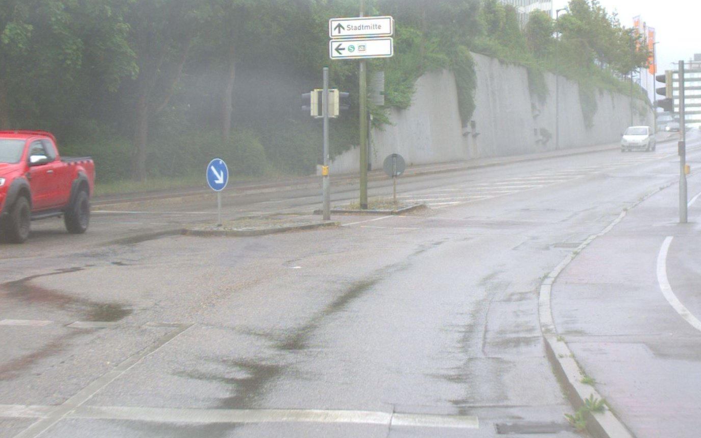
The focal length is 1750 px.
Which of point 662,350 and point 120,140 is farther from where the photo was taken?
point 120,140

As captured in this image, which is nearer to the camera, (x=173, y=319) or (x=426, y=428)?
(x=426, y=428)

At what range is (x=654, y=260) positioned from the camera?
87.3 feet

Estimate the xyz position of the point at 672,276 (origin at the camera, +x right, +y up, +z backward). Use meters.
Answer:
(4.26, -0.75, -23.29)

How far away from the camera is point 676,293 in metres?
20.6

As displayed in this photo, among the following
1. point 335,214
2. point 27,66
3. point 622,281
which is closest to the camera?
point 622,281

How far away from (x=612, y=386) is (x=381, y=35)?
96.8 feet

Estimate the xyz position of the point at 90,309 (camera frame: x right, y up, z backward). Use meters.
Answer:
(-2.78, -0.97, -18.68)

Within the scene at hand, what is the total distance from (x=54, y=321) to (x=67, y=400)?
19.4ft

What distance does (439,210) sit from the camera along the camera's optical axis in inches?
1711

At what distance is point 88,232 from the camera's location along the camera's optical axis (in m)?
34.6

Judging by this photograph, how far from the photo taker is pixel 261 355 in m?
14.8

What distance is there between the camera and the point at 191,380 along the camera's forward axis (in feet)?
42.9

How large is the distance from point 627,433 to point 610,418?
0.48 metres

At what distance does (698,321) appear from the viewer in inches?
695

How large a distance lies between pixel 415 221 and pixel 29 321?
879 inches

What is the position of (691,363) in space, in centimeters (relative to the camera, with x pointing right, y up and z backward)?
(257, -108, -1325)

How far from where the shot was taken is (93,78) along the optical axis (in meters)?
47.5

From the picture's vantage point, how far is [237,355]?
14712 millimetres

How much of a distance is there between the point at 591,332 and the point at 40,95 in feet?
115

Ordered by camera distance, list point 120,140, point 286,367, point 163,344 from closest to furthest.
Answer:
point 286,367 < point 163,344 < point 120,140

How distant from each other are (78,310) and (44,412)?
23.9 ft

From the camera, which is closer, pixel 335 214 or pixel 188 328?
pixel 188 328
